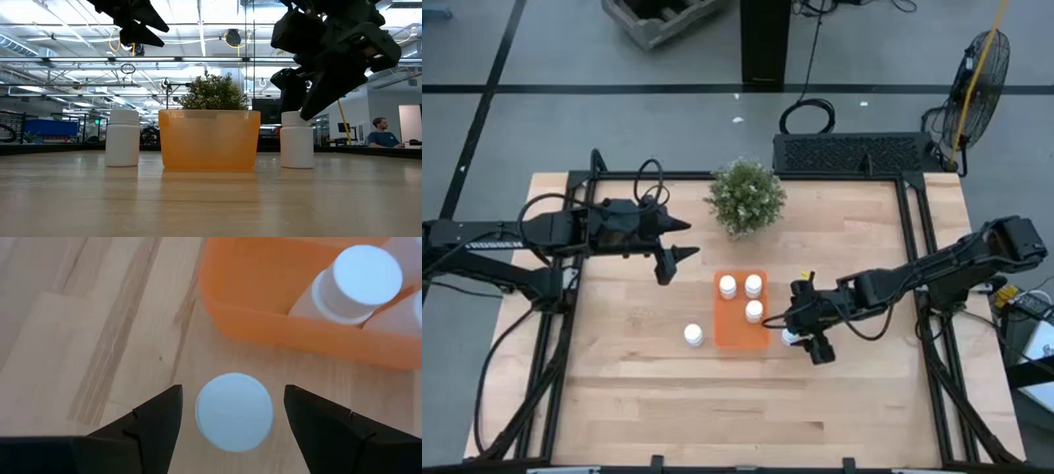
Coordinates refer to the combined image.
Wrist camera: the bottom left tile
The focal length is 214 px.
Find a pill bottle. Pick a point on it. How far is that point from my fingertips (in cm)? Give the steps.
Where the fingertips would meet: pixel (232, 392), depth ≈ 10.9 cm
Pill bottle: pixel (235, 411), depth ≈ 10.1 cm
Forward = object depth - fingertip depth = 10.1 - 10.9 = -0.8 cm
Right of the fingertips ≈ 0.1 cm
Down from the fingertips ≈ 0.8 cm
Straight-line distance = sqrt(forward^2 + right^2 + down^2) = sqrt((-0.8)^2 + 0.1^2 + 0.8^2) = 1.1 cm
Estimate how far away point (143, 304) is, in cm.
19.0
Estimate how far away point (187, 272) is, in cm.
19.7
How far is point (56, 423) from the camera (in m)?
0.167
